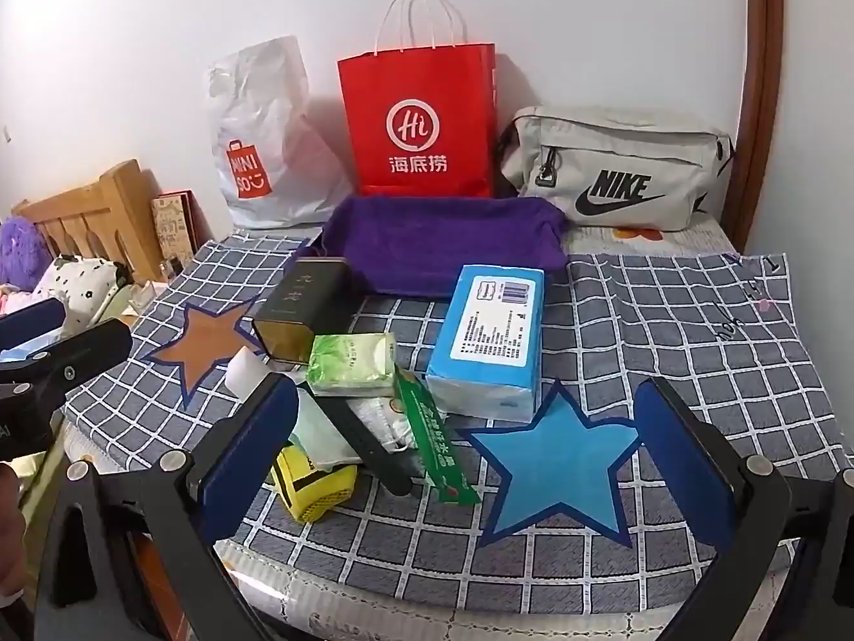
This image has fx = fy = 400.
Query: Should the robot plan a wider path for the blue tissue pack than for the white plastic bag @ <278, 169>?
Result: no
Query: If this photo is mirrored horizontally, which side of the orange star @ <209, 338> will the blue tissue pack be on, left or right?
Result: left
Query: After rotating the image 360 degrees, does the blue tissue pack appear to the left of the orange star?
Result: no
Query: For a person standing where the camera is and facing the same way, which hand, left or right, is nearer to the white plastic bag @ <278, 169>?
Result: left
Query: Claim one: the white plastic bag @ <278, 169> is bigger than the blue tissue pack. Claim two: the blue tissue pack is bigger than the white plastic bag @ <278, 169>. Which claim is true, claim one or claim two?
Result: claim one
